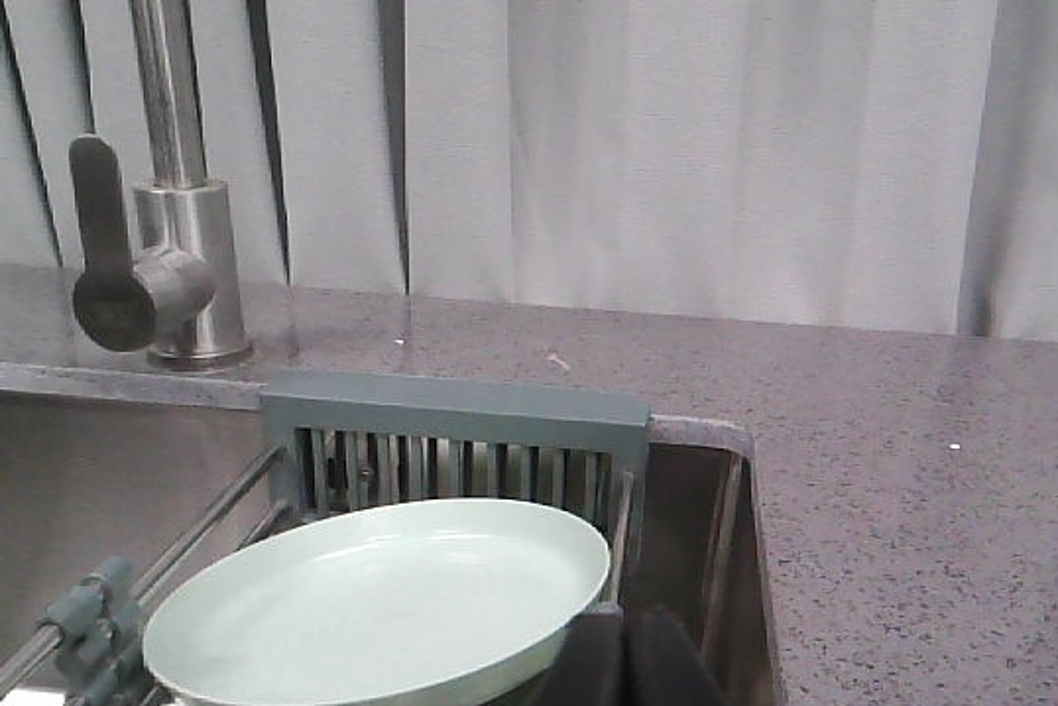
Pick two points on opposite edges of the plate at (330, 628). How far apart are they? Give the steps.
Actual size ~ 17.1 cm
Endpoints: (145, 663), (603, 578)
Size in pixels = sqrt((603 - 145)**2 + (663 - 578)**2) = 466 px
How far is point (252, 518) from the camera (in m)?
0.503
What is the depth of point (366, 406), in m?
0.486
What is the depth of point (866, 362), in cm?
58.0
